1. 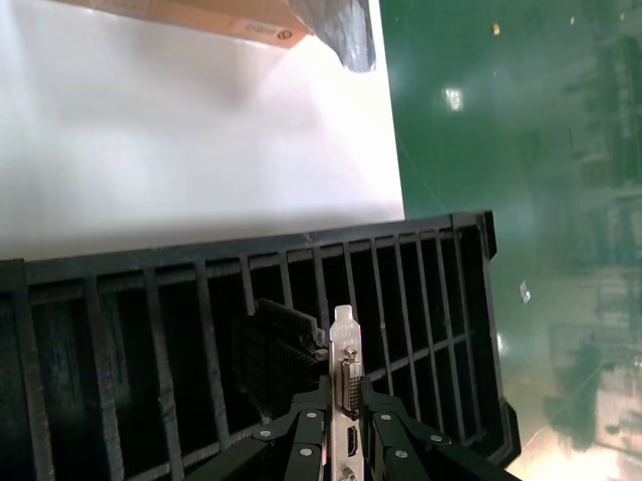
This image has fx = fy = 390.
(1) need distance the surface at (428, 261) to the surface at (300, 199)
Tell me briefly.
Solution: Roughly 18.7 centimetres in a straight line.
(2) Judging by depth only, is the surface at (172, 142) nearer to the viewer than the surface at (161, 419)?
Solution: no
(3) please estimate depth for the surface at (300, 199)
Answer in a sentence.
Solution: The camera is 53.3 centimetres from the surface at (300, 199).
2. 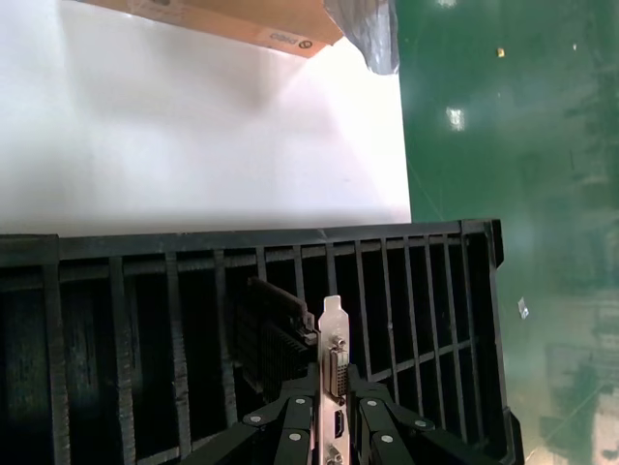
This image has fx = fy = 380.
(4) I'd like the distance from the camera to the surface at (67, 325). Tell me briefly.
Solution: 34.6 centimetres.
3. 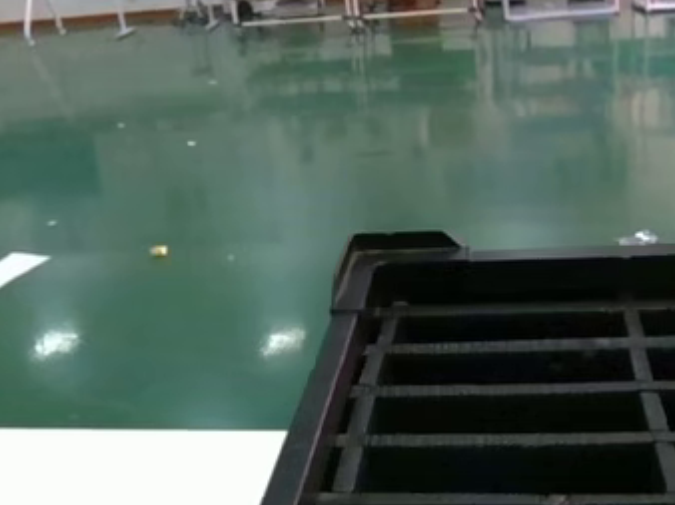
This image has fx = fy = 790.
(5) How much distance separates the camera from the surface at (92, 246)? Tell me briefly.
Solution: Looks like 286.0 centimetres.
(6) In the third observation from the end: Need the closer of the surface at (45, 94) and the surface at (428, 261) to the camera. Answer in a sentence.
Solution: The surface at (45, 94) sits closer.
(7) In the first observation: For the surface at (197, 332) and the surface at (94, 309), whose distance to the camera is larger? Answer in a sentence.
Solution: The surface at (197, 332) is the more distant one.
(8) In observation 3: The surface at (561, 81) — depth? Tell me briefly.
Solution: Maybe 413.3 centimetres.
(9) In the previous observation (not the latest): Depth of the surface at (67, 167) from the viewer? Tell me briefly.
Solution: About 36.2 centimetres.
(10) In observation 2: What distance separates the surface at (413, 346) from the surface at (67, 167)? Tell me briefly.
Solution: Roughly 41.5 centimetres in a straight line.
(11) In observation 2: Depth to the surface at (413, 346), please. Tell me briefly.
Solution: Maybe 44.6 centimetres.
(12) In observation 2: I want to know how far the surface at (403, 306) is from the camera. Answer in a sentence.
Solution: The camera is 45.1 centimetres from the surface at (403, 306).
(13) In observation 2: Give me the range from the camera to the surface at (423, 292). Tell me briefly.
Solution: Looks like 47.2 centimetres.
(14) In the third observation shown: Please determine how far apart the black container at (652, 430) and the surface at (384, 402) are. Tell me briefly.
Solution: Around 13.0 centimetres, point to point.
